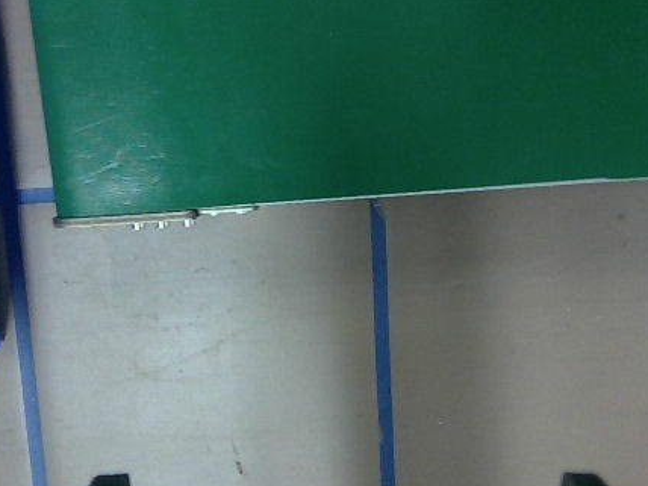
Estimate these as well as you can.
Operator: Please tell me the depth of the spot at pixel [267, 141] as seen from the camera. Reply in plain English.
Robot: Close to 384 mm.
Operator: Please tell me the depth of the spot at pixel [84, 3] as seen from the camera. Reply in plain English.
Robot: Close to 368 mm.
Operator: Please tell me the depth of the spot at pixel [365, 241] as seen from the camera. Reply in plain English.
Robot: Close to 466 mm.
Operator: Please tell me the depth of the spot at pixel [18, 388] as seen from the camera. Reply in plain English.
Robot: Close to 470 mm.
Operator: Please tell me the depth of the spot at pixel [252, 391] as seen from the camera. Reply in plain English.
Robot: Close to 478 mm.
